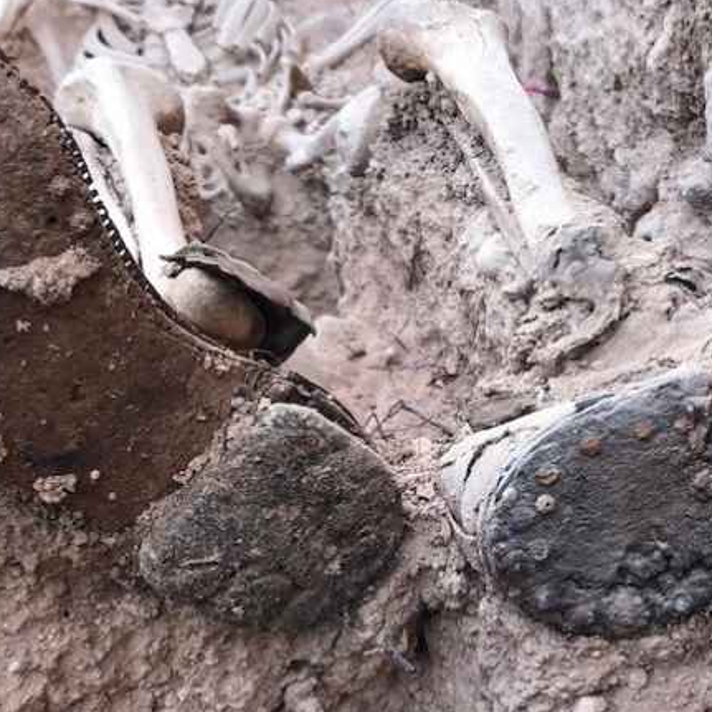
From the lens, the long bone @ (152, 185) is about 854 mm away.
